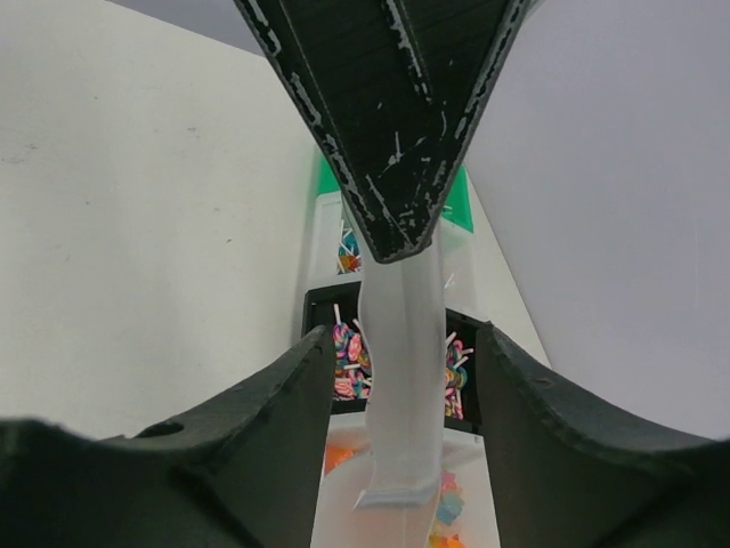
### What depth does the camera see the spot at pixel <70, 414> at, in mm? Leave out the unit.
333

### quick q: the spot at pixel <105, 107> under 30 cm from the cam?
no

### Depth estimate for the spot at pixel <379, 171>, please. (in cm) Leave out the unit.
10.7

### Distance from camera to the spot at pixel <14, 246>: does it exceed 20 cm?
yes

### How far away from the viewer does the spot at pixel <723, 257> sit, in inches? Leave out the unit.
19.6

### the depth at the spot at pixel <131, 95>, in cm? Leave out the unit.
49.9

